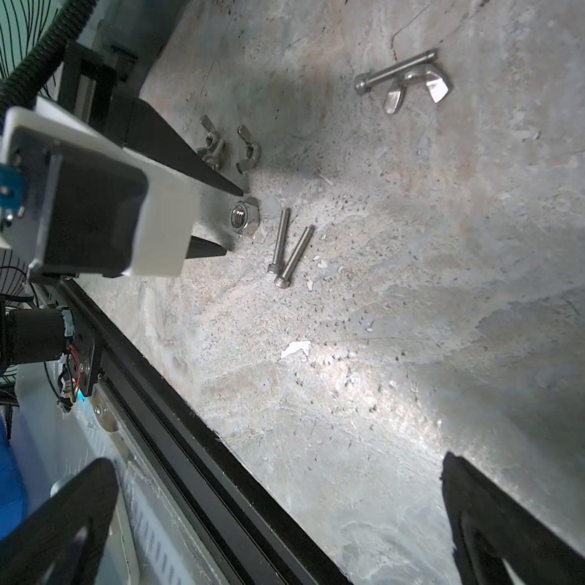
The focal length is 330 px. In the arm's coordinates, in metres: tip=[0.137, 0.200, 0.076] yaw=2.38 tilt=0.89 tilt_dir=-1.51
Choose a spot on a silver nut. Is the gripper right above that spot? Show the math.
Silver nut: pixel (244, 216)
Spot straight below the gripper: (383, 420)
Gap right in the image ≈ -0.091 m
Gap up in the image ≈ 0.107 m
Image right, in the arm's axes = (cos(yaw), sin(yaw)) = (cos(2.38), sin(2.38)) = (-0.724, 0.690)
Image up, in the arm's axes = (-sin(yaw), cos(yaw)) = (-0.690, -0.724)
Move = gap right · image right + gap up · image up = -0.091 · (-0.724, 0.690) + 0.107 · (-0.690, -0.724) = (-0.008, -0.140) m
Goal = tip + move = (0.137, 0.200) + (-0.008, -0.140) = (0.129, 0.060) m
Length of the move = √((-0.008)² + (-0.140)²) = 0.140 m
Lined up (within 0.02 m)? 0.140 ≥ 0.02, so no
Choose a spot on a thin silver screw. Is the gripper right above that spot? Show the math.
Thin silver screw: pixel (283, 281)
Spot straight below the gripper: (383, 420)
Gap right in the image ≈ -0.055 m
Gap up in the image ≈ 0.064 m
Image right, in the arm's axes = (cos(yaw), sin(yaw)) = (cos(2.38), sin(2.38)) = (-0.724, 0.690)
Image up, in the arm's axes = (-sin(yaw), cos(yaw)) = (-0.690, -0.724)
Move = gap right · image right + gap up · image up = -0.055 · (-0.724, 0.690) + 0.064 · (-0.690, -0.724) = (-0.004, -0.084) m
Goal = tip + move = (0.137, 0.200) + (-0.004, -0.084) = (0.133, 0.116) m
Length of the move = √((-0.004)² + (-0.084)²) = 0.084 m
Lined up (within 0.02 m)? 0.084 ≥ 0.02, so no
